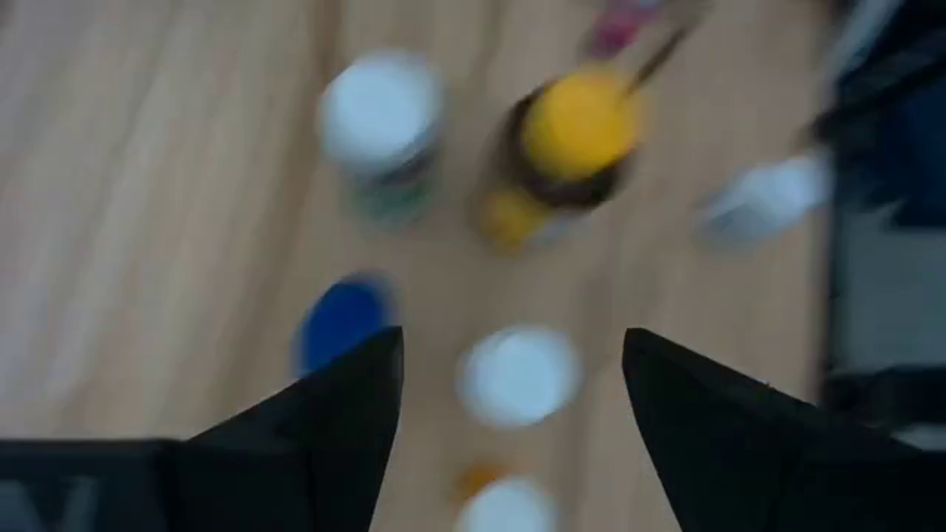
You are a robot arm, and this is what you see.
Quick check: fingertips to the white cap seen at 521,370, along the approach axis, how far?
[1] 4.9 cm
[2] 10.6 cm
[3] 7.2 cm
Answer:
2
Is the white cap seen at 521,370 on the gripper's line, within 4 cm?
[1] Yes
[2] No
Answer:
2
